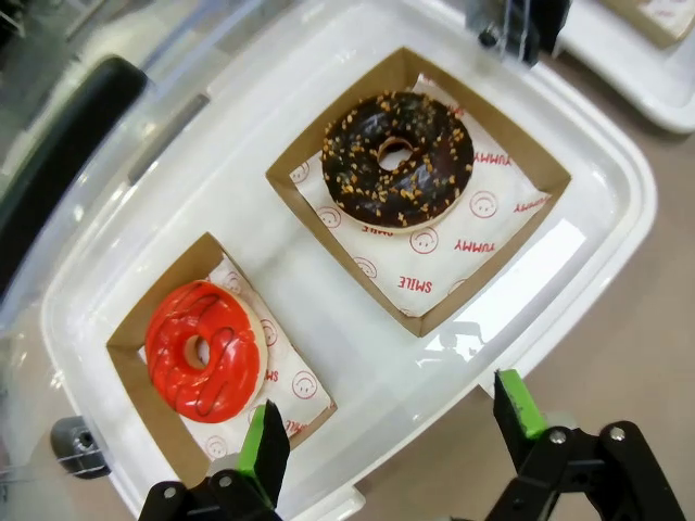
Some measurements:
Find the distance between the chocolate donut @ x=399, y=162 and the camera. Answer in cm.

The camera is 24.5 cm from the chocolate donut @ x=399, y=162.

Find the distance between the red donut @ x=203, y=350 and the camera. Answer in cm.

The camera is 25.7 cm from the red donut @ x=203, y=350.

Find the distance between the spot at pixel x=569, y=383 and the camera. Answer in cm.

The camera is 21.7 cm from the spot at pixel x=569, y=383.

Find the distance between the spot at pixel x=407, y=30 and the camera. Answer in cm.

The camera is 26.7 cm from the spot at pixel x=407, y=30.

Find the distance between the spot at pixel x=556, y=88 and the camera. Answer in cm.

The camera is 21.7 cm from the spot at pixel x=556, y=88.

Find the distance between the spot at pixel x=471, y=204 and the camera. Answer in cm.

The camera is 23.9 cm from the spot at pixel x=471, y=204.

